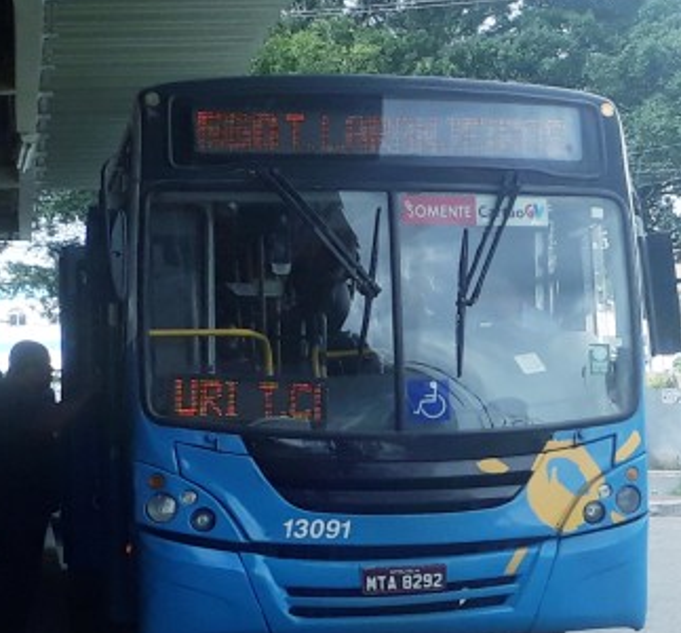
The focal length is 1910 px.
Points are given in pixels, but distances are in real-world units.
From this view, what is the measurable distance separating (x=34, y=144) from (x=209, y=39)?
14.5ft

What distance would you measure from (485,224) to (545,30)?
22639mm

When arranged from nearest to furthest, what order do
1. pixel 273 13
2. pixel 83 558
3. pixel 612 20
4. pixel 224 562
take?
pixel 224 562, pixel 83 558, pixel 273 13, pixel 612 20

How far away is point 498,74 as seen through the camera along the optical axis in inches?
1257

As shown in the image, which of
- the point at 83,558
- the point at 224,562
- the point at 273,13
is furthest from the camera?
the point at 273,13

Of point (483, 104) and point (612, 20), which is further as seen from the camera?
point (612, 20)

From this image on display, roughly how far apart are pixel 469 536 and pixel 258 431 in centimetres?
118

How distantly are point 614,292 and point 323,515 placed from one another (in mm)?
2025

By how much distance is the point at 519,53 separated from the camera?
3153cm

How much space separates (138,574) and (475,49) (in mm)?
22609

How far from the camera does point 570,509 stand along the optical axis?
9.70 m

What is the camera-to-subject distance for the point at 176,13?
1574cm

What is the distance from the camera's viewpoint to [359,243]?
31.7 ft

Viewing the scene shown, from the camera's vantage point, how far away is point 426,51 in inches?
1226

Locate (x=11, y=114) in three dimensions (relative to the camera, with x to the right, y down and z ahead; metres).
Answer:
(-3.28, -2.01, 19.14)

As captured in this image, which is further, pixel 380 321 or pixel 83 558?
pixel 83 558

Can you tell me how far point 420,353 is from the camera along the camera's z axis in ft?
31.4

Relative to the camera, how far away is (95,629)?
37.1ft

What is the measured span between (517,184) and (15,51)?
20.1 feet

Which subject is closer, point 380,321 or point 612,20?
point 380,321

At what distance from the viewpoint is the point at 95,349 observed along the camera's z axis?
11084mm

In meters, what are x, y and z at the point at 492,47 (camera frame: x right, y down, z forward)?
(2.49, -4.41, 31.34)

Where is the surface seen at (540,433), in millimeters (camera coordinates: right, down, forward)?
(1014, 592, 9630)
